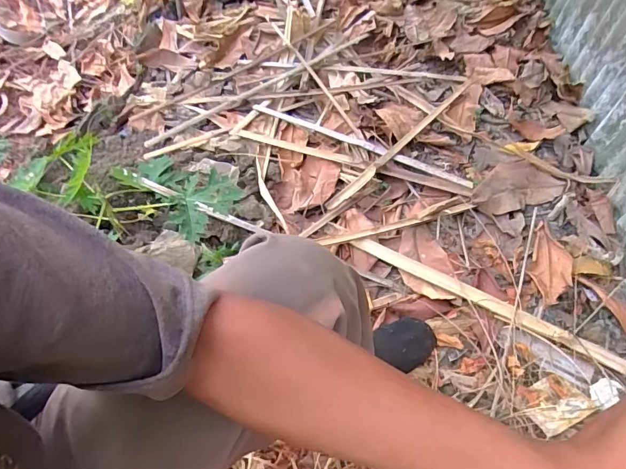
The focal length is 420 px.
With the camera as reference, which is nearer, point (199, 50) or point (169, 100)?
point (169, 100)

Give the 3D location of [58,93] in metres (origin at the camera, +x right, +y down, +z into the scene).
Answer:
(-0.918, -0.511, 1.559)

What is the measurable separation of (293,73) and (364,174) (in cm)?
42.5

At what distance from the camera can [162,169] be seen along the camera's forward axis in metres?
0.943

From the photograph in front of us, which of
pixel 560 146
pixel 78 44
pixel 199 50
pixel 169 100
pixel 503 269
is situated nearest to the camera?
pixel 503 269

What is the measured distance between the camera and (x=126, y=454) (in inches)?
14.31

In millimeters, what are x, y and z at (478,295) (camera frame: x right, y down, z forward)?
(317, 116, 783)

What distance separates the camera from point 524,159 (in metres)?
0.998

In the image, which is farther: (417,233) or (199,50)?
(199,50)

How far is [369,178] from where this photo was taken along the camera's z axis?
0.947 metres

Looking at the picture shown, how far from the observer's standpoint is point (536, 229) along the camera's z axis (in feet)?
2.864

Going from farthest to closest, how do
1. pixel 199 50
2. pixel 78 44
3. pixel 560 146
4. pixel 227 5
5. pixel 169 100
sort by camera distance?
pixel 78 44 > pixel 227 5 > pixel 199 50 > pixel 169 100 > pixel 560 146

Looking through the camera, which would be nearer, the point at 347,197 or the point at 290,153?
the point at 347,197

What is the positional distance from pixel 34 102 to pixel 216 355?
1706 millimetres

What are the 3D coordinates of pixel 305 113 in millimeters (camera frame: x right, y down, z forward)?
(-20, -334, 1153)

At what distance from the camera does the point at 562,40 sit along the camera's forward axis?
1.228 metres

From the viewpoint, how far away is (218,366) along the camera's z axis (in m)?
0.267

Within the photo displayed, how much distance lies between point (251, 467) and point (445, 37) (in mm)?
1285

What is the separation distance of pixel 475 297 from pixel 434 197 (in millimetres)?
275

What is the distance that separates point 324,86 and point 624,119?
723 mm

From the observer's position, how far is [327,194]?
3.170 feet

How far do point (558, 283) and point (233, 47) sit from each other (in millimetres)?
1078

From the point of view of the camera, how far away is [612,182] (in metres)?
0.899
